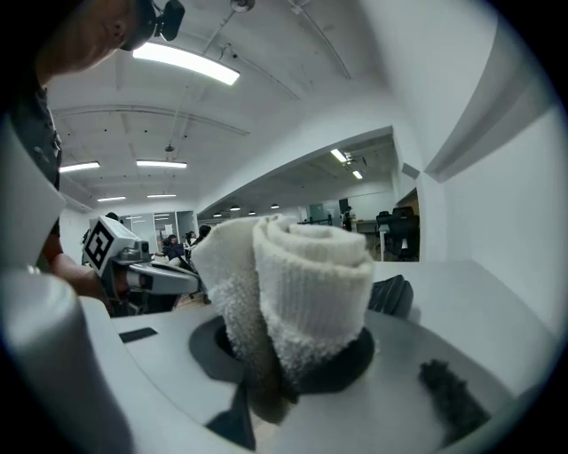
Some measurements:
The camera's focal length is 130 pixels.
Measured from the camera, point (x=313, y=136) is 183 cm away.
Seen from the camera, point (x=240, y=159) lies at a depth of 321 cm.
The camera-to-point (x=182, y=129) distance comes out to 229 cm.
